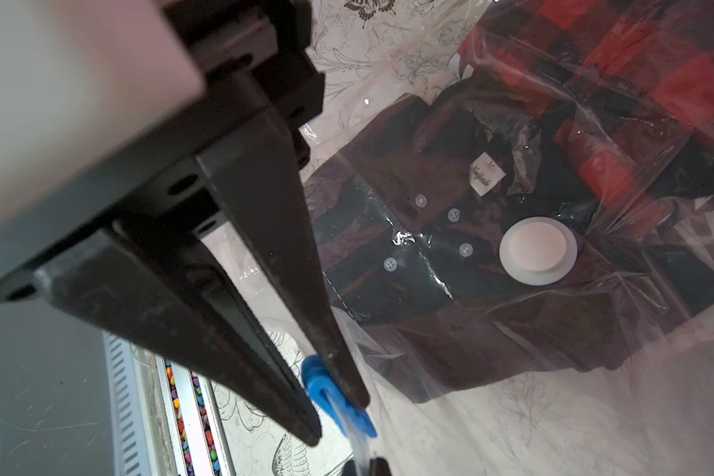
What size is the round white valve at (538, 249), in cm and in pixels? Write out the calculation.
Physical span ≈ 5.9 cm
Edge pixels: (538, 217), (538, 285)
Span in pixels = 285 - 217 = 68 px
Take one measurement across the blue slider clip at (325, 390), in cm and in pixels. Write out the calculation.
Physical span ≈ 2.7 cm
Edge pixels: (302, 363), (359, 430)
Span in pixels = √((359 - 302)² + (430 - 363)²) = 88 px
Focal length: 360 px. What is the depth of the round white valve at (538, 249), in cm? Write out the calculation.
Distance = focal length × physical span / span in pixels = 360 × 5.9 / 68 = 31.2 cm
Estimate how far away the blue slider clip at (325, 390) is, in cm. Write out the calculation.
Distance = focal length × physical span / span in pixels = 360 × 2.7 / 88 = 11.0 cm
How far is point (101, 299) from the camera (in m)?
0.079
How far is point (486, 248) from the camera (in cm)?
33.4
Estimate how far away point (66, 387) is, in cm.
47.5
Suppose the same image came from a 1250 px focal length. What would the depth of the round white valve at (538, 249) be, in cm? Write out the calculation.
Distance = focal length × physical span / span in pixels = 1250 × 5.9 / 68 = 108.5 cm
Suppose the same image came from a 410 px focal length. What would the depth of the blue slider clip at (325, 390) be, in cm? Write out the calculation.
Distance = focal length × physical span / span in pixels = 410 × 2.7 / 88 = 12.6 cm
